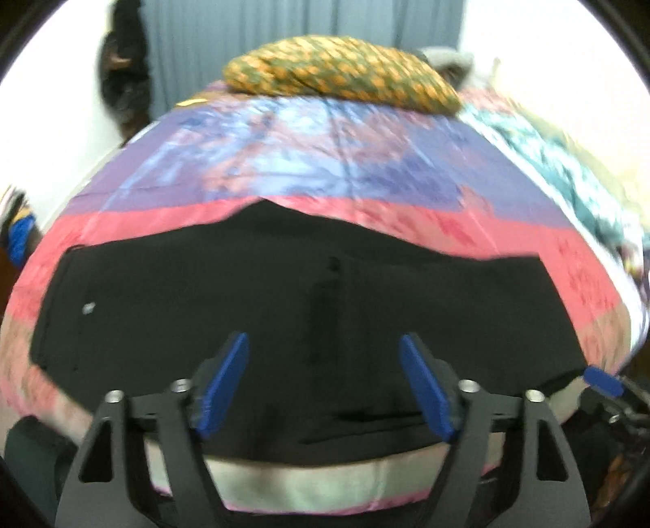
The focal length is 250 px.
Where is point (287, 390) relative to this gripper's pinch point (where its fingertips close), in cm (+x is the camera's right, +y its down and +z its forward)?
(-2.4, 5.3, 3.2)

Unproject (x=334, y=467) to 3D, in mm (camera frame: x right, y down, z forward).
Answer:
(9, 138, 132)

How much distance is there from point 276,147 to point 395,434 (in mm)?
497

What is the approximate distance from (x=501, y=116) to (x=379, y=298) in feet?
4.39

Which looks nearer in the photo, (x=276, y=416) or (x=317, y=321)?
(x=276, y=416)

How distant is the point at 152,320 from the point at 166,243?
0.274 ft

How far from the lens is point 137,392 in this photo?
0.464 feet

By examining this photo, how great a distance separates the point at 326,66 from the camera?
0.69 m

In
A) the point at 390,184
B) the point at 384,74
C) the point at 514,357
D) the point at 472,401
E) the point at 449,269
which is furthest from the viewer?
the point at 384,74

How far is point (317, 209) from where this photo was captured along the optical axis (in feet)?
1.06

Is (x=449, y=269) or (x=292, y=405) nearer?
(x=292, y=405)

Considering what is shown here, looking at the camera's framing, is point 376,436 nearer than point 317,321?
Yes

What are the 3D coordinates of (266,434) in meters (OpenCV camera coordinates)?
(-0.037, 0.114, 0.140)

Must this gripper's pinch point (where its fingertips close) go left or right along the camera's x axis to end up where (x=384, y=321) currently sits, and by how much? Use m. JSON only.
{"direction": "right", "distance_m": 0.053}

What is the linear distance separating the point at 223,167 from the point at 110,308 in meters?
0.31

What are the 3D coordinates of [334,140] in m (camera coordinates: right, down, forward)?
(0.029, -0.281, 0.500)

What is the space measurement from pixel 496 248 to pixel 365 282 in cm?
23.4

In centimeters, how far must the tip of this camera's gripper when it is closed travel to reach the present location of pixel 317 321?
6.9

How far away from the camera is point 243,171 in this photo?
386 mm

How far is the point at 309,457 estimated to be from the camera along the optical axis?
133 millimetres

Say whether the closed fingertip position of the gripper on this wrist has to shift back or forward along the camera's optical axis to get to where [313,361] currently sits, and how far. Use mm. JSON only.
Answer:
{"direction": "forward", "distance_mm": 47}

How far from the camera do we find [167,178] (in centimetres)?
37.4

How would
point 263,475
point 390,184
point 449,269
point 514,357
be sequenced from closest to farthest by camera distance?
point 263,475, point 514,357, point 449,269, point 390,184

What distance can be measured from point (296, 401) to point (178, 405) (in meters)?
0.12

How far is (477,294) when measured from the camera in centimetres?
23.1

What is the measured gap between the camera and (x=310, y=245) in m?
0.25

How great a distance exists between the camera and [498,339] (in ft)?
0.64
